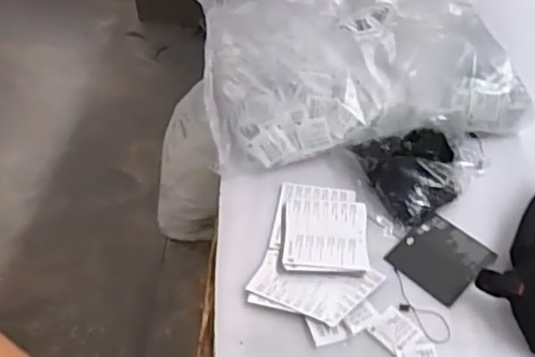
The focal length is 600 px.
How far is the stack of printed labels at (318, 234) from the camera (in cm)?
68.9
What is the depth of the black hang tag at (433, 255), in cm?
67.5
